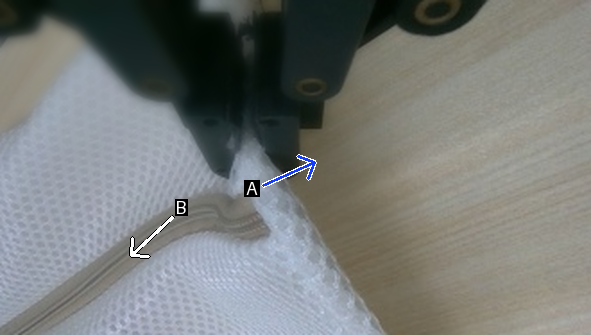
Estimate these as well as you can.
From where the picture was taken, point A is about 136 mm away.
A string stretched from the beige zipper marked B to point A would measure 81 mm.
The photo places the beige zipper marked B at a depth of 150 mm.
